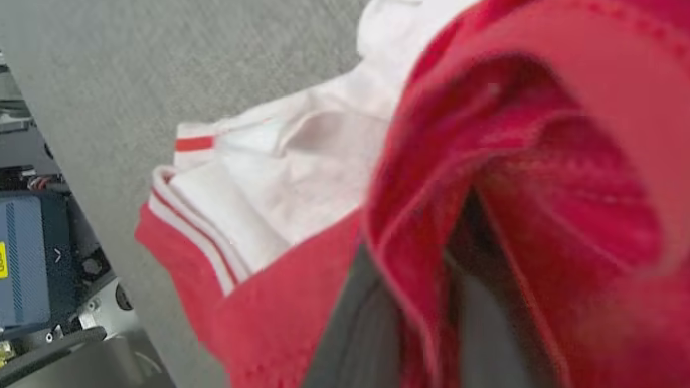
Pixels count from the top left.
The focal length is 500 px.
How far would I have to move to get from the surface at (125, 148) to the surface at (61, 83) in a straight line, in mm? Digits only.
31
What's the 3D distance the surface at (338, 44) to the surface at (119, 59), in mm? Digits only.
72
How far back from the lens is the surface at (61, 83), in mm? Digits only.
168
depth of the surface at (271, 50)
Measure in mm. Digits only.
130
